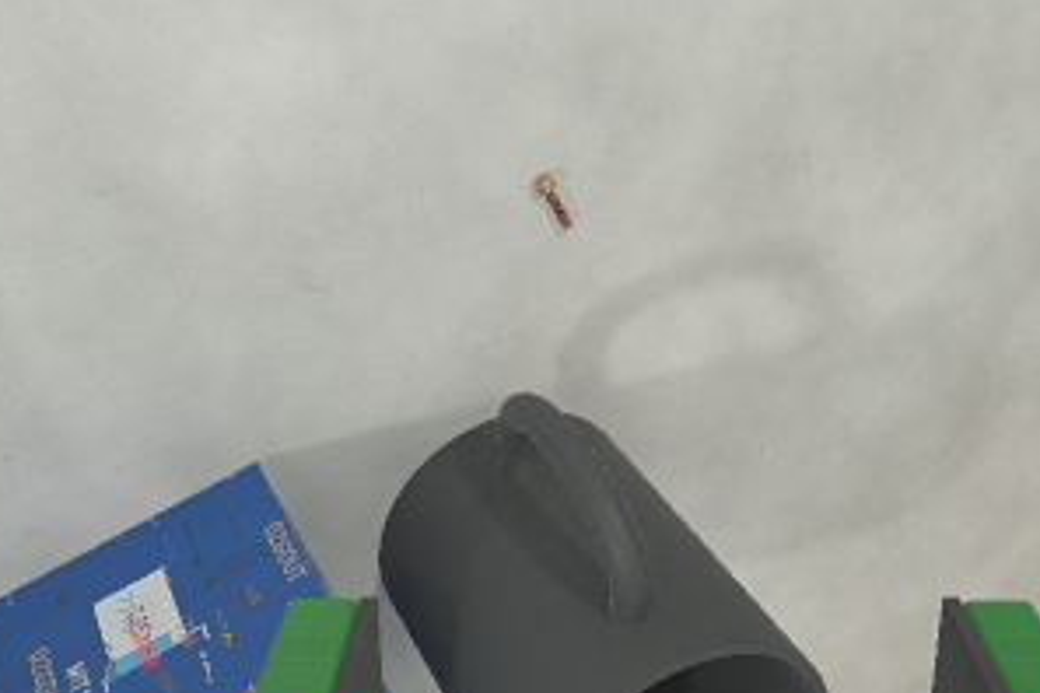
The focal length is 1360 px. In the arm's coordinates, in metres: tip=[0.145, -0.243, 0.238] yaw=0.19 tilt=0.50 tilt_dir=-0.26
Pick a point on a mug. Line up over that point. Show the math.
Mug: at (586, 649)
Spot straight below the gripper: (242, 122)
Error right in the image ≈ 0.042 m
Error up in the image ≈ -0.103 m
Image right, in the arm's axes = (cos(yaw), sin(yaw)) = (cos(0.19), sin(0.19)) = (0.982, 0.189)
Image up, in the arm's axes = (-sin(yaw), cos(yaw)) = (-0.189, 0.982)
Move = error right × image right + error up × image up = 0.042 × (0.982, 0.189) + (-0.103) × (-0.189, 0.982) = (0.061, -0.093) m
New position = tip + move = (0.145, -0.243) + (0.061, -0.093) = (0.206, -0.336) m
Length of the move = √(0.061² + (-0.093)²) = 0.111 m
Lined up to begin with (within 0.02 m)? 0.111 ≥ 0.02, so no
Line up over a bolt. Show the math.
Bolt: at (548, 187)
Spot straight below the gripper: (242, 122)
Error right in the image ≈ 0.073 m
Error up in the image ≈ -0.028 m
Image right, in the arm's axes = (cos(yaw), sin(yaw)) = (cos(0.19), sin(0.19)) = (0.982, 0.189)
Image up, in the arm's axes = (-sin(yaw), cos(yaw)) = (-0.189, 0.982)
Move = error right × image right + error up × image up = 0.073 × (0.982, 0.189) + (-0.028) × (-0.189, 0.982) = (0.077, -0.014) m
New position = tip + move = (0.145, -0.243) + (0.077, -0.014) = (0.222, -0.257) m
Length of the move = √(0.077² + (-0.014)²) = 0.078 m
Lined up to begin with (within 0.02 m)? 0.078 ≥ 0.02, so no
